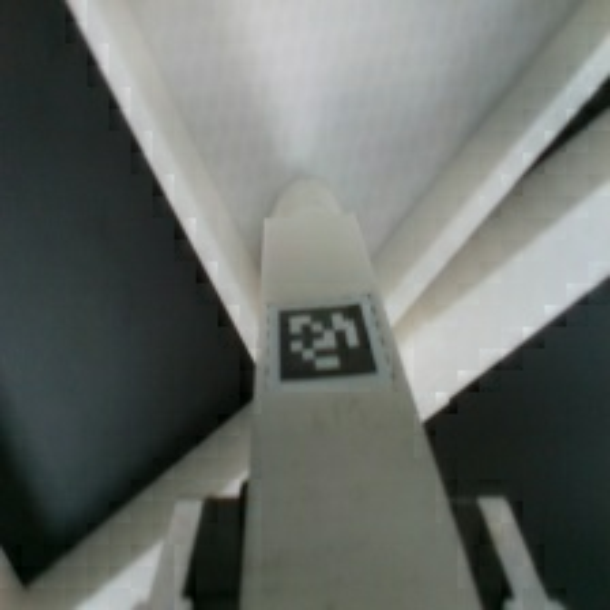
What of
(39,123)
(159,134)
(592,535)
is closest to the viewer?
(159,134)

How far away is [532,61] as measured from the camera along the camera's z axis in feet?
0.533

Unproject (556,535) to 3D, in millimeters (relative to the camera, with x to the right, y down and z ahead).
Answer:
(125, 67, 217)

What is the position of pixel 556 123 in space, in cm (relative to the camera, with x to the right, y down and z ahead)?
(8.6, -3.5, 15.1)

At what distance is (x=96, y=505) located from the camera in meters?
0.198

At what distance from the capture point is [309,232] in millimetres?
122

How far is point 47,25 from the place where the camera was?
0.504 feet

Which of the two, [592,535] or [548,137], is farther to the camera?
[592,535]

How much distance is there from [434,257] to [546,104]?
4.8cm

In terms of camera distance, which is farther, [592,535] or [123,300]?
[592,535]

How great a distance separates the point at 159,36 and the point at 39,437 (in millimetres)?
114

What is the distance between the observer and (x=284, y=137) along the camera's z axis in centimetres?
16.4

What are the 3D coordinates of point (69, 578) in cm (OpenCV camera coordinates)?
(-10.8, 7.0, 19.4)

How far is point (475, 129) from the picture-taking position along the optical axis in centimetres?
16.7

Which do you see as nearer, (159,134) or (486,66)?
(159,134)

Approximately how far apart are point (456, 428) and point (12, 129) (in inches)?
7.71

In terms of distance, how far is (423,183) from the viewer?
0.558ft

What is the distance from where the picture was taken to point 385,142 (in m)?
0.166

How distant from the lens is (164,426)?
191 millimetres

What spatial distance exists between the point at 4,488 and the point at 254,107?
150 millimetres

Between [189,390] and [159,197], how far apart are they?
4.9 centimetres

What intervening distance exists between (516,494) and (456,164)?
0.340 feet

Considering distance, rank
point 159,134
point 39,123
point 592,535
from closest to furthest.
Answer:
point 159,134, point 39,123, point 592,535
